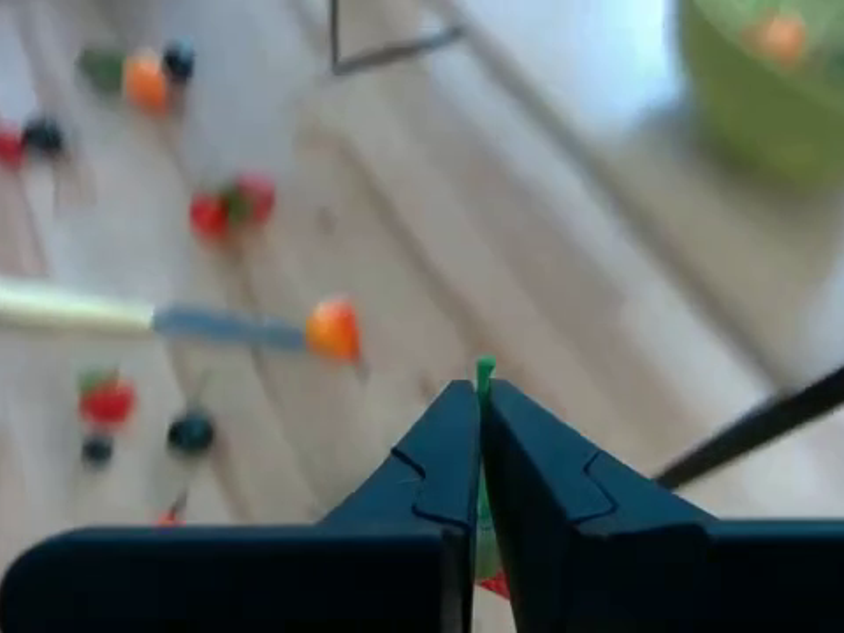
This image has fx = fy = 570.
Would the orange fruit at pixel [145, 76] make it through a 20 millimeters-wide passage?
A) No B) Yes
A

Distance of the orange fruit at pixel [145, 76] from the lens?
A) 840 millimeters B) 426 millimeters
B

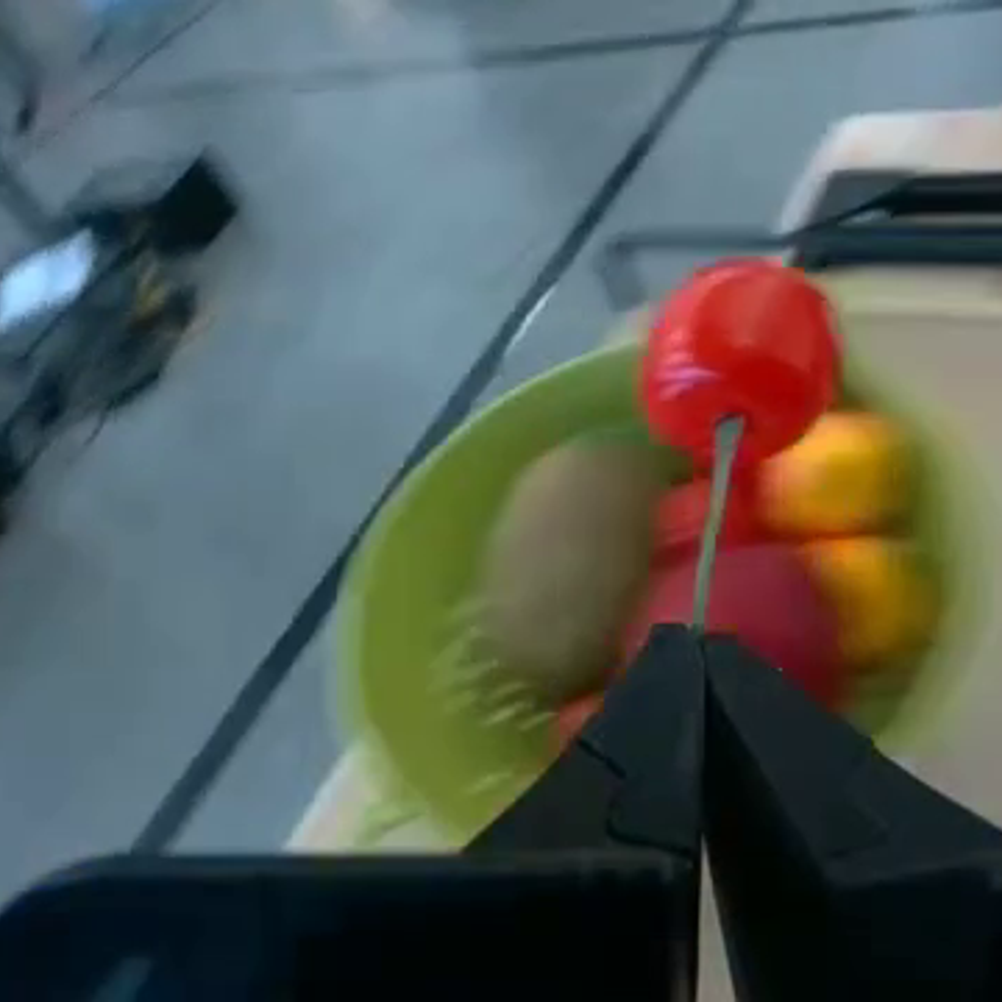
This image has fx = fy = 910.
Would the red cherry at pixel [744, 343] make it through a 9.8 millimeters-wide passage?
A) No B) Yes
A

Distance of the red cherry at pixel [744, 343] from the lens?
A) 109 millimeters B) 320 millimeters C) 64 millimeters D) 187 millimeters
A

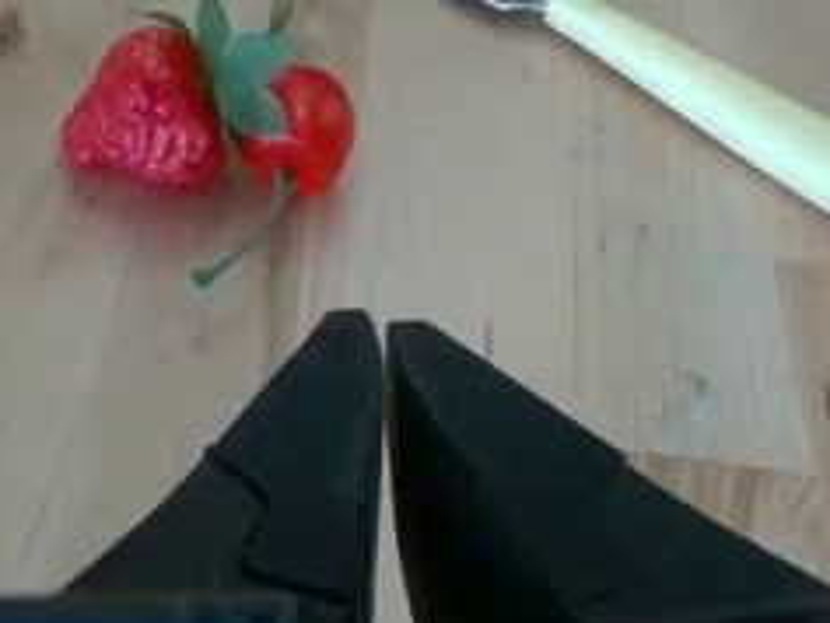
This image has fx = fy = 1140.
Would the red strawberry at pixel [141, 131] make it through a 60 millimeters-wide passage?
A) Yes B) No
A

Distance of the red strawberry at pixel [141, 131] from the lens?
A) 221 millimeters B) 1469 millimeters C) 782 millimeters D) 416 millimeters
A

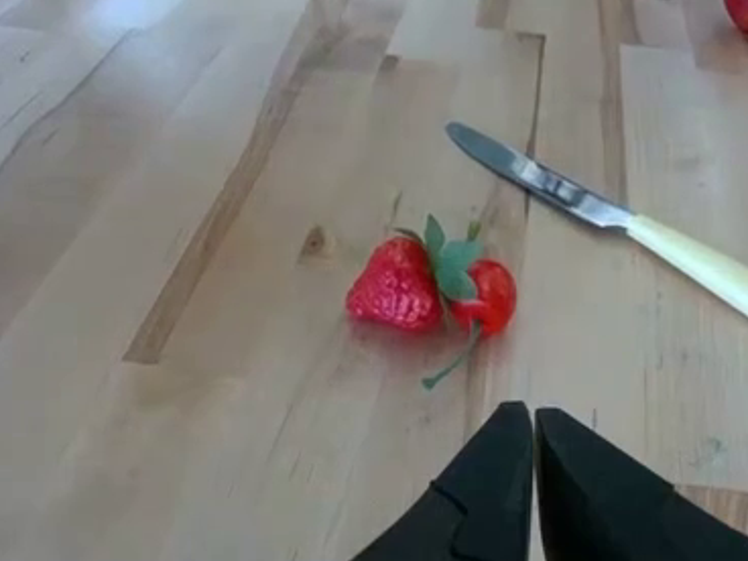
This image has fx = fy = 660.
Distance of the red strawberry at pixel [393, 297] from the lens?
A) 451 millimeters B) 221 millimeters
B

